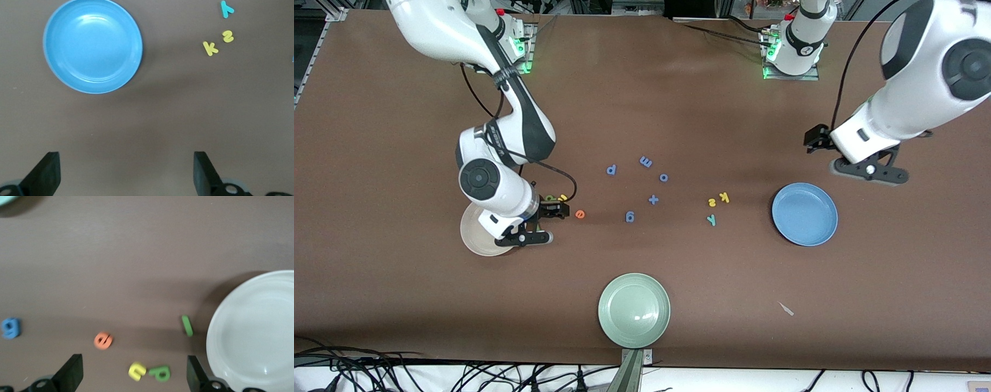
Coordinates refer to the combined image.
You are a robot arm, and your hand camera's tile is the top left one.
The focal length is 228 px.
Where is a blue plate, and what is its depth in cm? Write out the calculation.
Position in the image: (93, 45)
Edges: (57, 9), (128, 80)
Apparent size = sqrt((128 - 57)^2 + (80 - 9)^2) = 100 px
Real size: about 19.7 cm
Distance = focal length * real size / apparent size = 228 * 19.7 / 100 = 44.9 cm
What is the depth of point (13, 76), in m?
0.50
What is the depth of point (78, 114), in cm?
52.2
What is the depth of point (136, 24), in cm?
46.7
